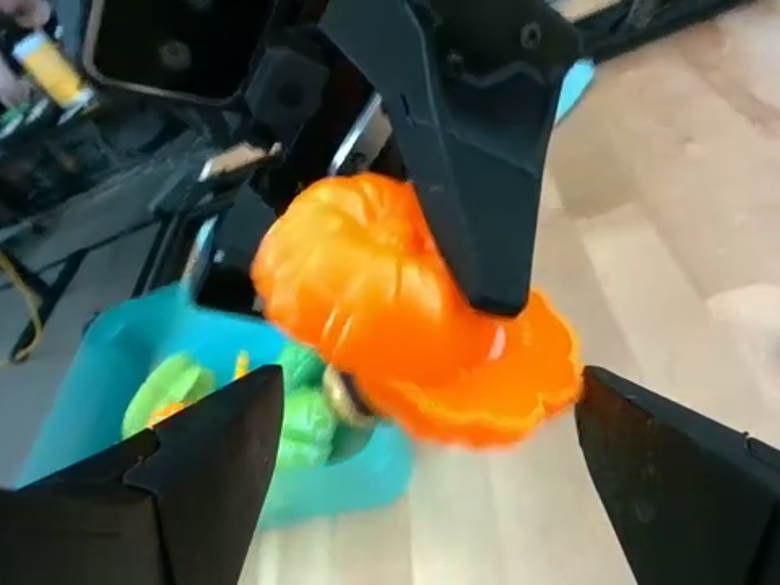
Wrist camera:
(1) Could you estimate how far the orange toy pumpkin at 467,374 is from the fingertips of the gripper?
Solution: 14 millimeters.
